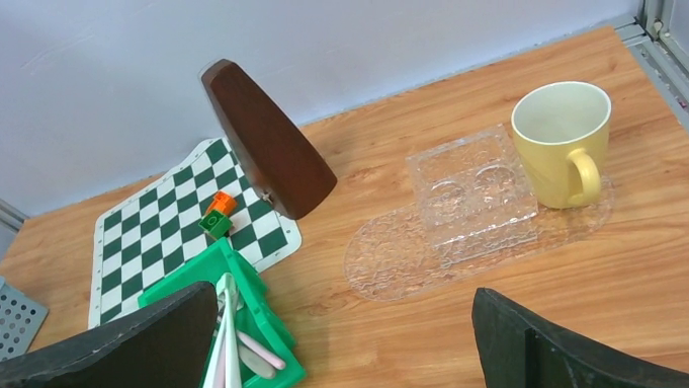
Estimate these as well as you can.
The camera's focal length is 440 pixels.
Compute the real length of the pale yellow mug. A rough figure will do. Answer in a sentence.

The length of the pale yellow mug is about 12 centimeters.

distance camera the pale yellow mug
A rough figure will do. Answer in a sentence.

From where the picture was taken, the pale yellow mug is about 41 centimeters away.

